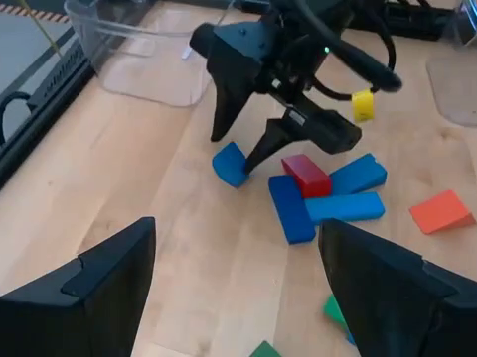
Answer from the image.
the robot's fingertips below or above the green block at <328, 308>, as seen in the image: above
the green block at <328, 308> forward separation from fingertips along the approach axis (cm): 10.7
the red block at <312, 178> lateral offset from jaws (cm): right 9.3
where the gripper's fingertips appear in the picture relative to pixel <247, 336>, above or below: above
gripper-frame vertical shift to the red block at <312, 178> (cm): down 5.1
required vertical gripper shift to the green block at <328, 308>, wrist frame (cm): down 12.5
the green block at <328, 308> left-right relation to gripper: right
